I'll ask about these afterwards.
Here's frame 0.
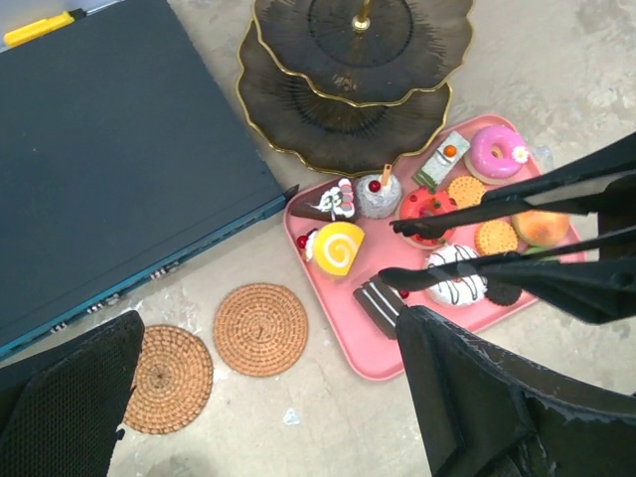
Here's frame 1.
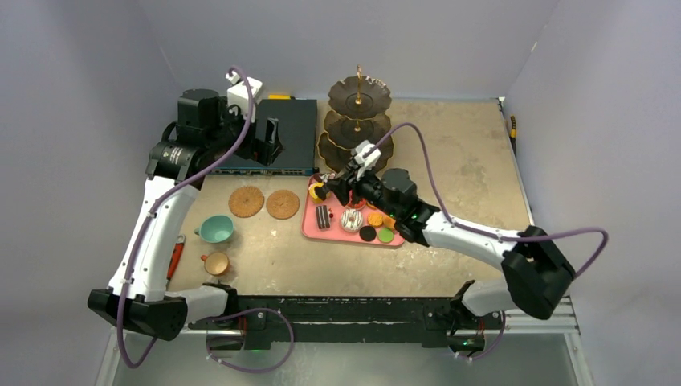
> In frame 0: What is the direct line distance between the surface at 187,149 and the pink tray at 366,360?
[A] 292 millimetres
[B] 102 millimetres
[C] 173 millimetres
[A] 292 millimetres
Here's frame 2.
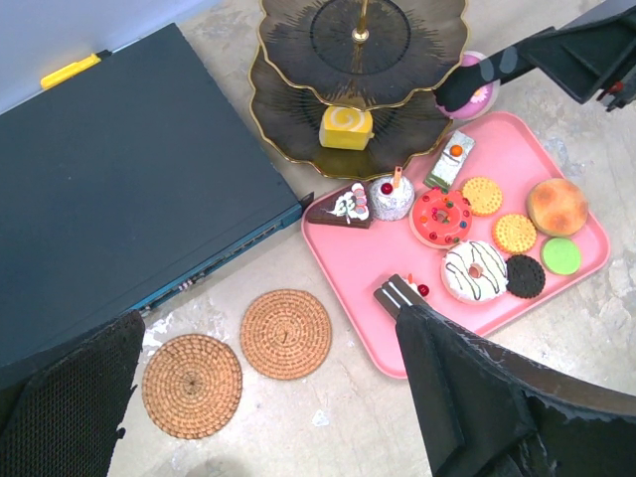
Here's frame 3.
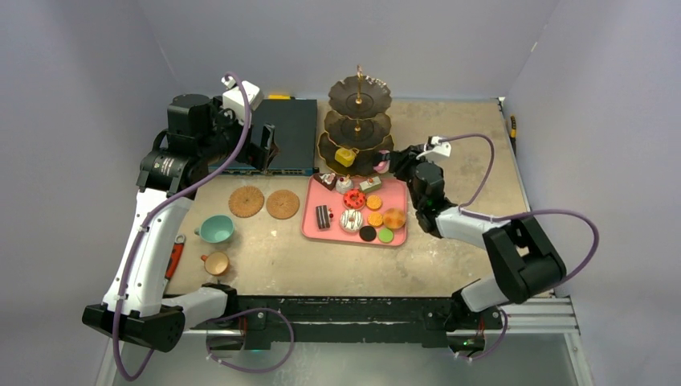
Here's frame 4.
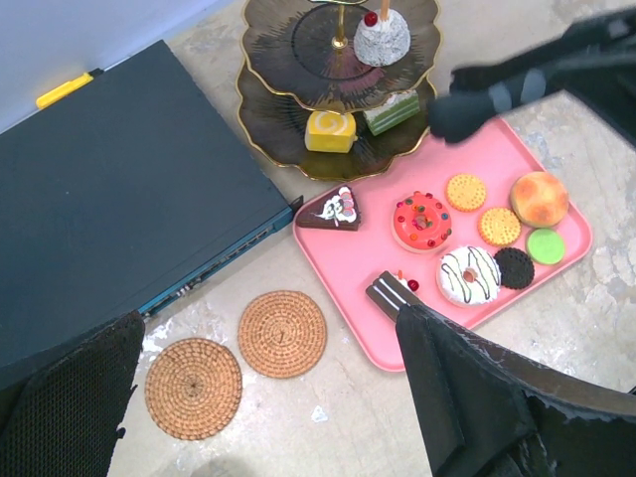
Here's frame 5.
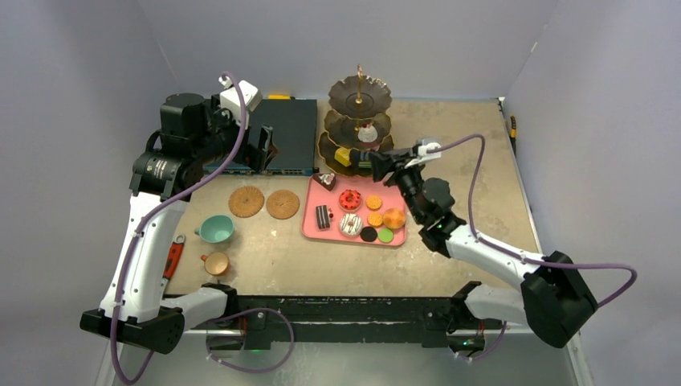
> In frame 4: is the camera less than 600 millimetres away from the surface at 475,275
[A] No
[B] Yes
[B] Yes
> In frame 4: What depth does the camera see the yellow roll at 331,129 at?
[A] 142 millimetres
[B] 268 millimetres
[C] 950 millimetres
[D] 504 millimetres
[D] 504 millimetres
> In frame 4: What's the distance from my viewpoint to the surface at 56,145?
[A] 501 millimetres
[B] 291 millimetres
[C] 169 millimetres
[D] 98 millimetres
[A] 501 millimetres
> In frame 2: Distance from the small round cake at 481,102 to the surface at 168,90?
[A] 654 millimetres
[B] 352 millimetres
[B] 352 millimetres
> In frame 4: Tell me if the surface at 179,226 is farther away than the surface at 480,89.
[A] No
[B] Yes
[B] Yes
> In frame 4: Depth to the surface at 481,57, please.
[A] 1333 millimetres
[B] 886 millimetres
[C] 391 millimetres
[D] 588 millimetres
[D] 588 millimetres
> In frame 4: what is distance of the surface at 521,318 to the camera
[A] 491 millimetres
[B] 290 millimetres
[A] 491 millimetres
